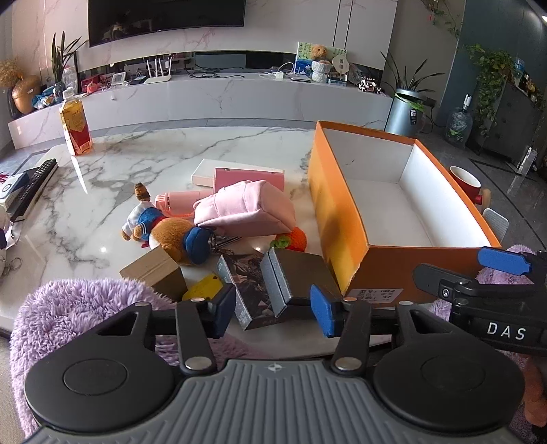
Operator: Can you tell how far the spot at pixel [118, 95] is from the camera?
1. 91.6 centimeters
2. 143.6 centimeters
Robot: 2
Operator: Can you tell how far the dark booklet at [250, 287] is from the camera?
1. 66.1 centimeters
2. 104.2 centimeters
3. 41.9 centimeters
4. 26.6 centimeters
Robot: 4
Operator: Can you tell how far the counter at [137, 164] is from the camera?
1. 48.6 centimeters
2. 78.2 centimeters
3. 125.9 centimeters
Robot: 1
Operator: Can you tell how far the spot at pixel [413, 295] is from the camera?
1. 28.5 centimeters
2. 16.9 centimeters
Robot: 1
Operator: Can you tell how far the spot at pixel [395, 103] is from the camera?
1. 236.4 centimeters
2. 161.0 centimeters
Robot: 2
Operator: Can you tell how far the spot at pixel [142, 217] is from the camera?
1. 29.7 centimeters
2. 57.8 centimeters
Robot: 1
